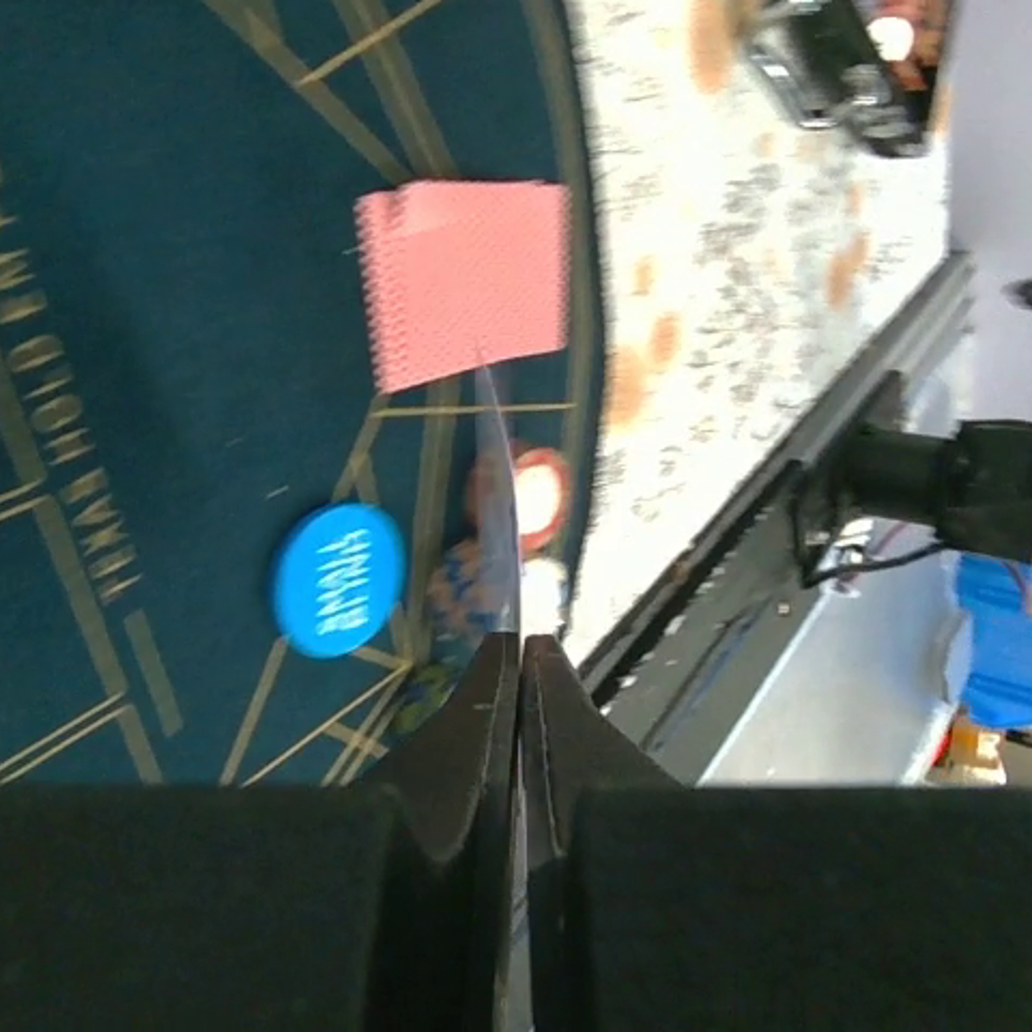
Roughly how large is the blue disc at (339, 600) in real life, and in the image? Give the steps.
Real size: about 5.0 cm
Edge pixels: (339, 506), (339, 654)
Size in pixels = 654 - 506 = 148 px
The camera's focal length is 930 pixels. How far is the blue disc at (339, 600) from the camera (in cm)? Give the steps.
Distance from the camera = focal length * real size / size in pixels = 930 * 5.0 / 148 = 31.4 cm
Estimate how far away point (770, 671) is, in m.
0.624
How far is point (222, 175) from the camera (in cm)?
24.7
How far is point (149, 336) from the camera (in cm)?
23.9
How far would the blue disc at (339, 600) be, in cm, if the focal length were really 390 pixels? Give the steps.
Distance from the camera = focal length * real size / size in pixels = 390 * 5.0 / 148 = 13.2 cm
